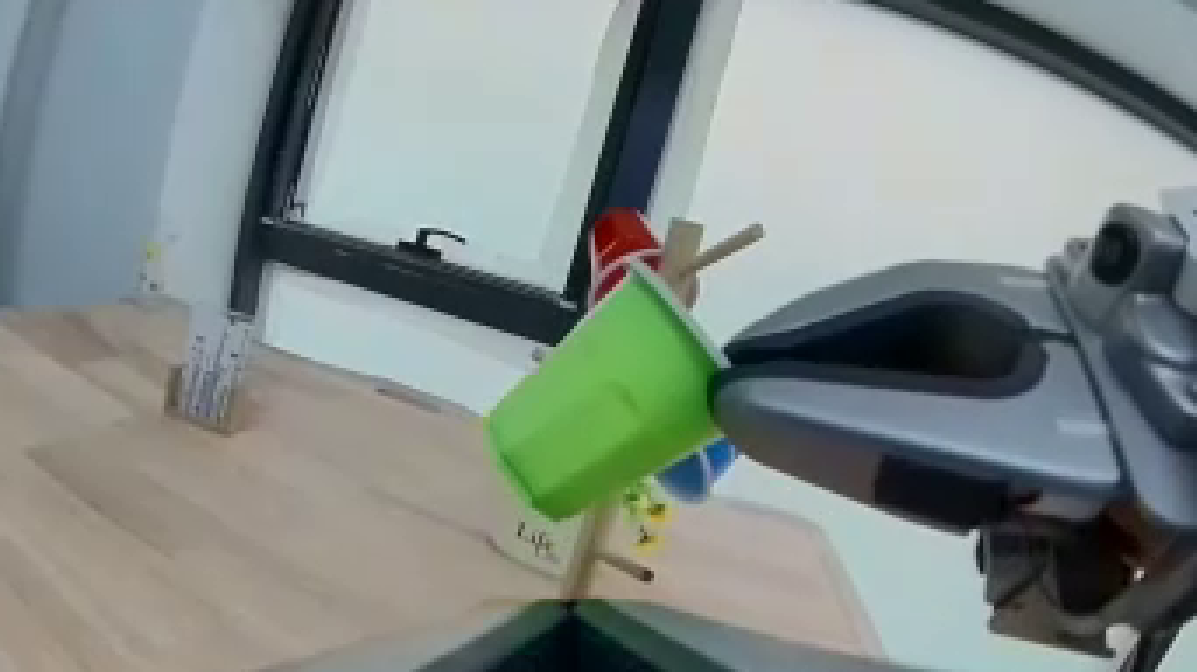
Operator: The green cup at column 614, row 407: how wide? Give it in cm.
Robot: 5.0cm
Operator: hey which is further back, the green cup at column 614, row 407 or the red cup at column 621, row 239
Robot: The red cup
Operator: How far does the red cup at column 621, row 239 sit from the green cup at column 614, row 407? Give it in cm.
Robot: 21.8cm
